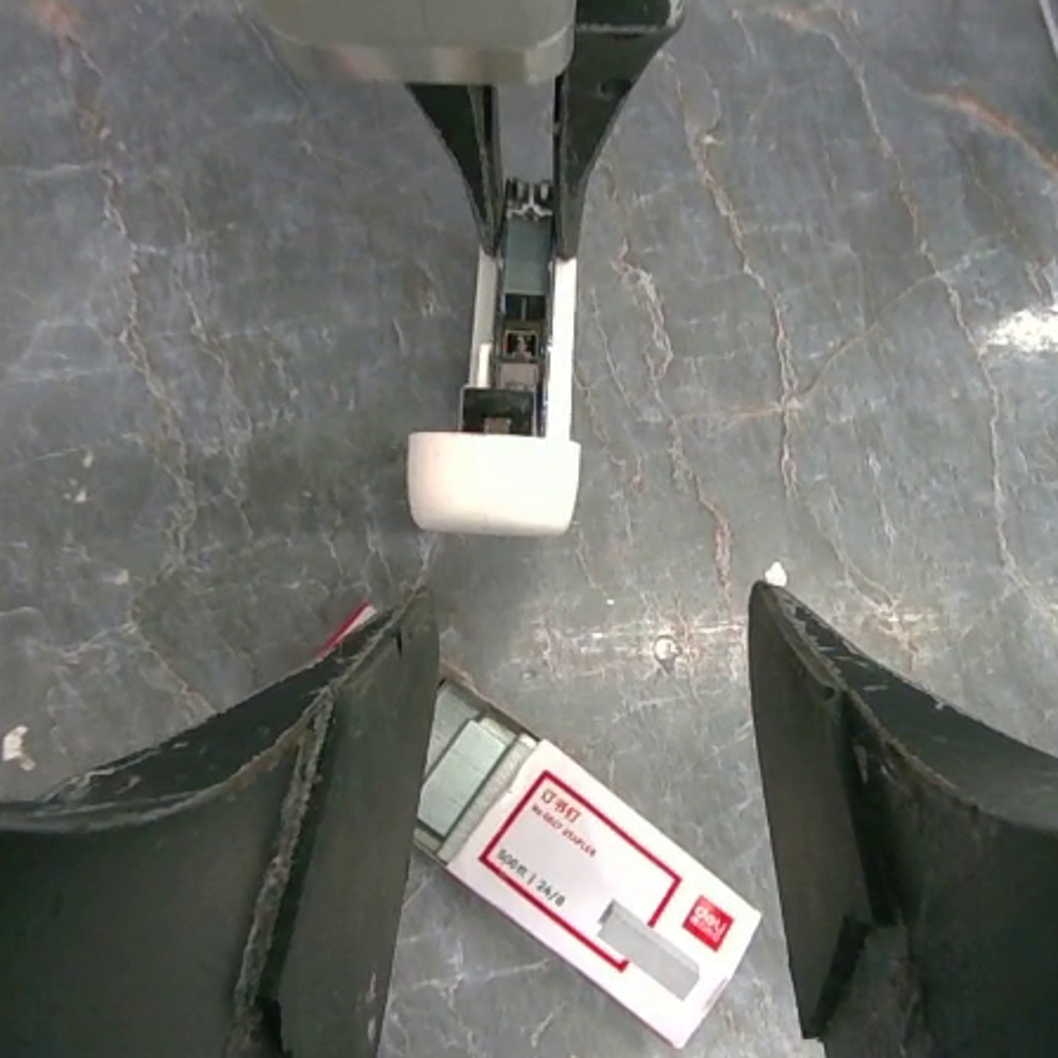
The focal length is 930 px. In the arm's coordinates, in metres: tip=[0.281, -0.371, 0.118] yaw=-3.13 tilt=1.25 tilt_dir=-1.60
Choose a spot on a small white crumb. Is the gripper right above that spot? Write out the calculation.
Small white crumb: pixel (15, 752)
Going straight down, the gripper lands at: (547, 712)
Gap right in the image ≈ -0.130 m
Gap up in the image ≈ -0.011 m
Image right, in the arm's axes = (cos(yaw), sin(yaw)) = (cos(-3.13), sin(-3.13)) = (-1.000, -0.012)
Image up, in the arm's axes = (-sin(yaw), cos(yaw)) = (0.012, -1.000)
Move = gap right · image right + gap up · image up = -0.130 · (-1.000, -0.012) + (-0.011) · (0.012, -1.000) = (0.130, 0.013) m
Goal = tip + move = (0.281, -0.371) + (0.130, 0.013) = (0.411, -0.358) m
Length of the move = √(0.130² + 0.013²) = 0.131 m
Lined up (within 0.02 m)? 0.131 ≥ 0.02, so no
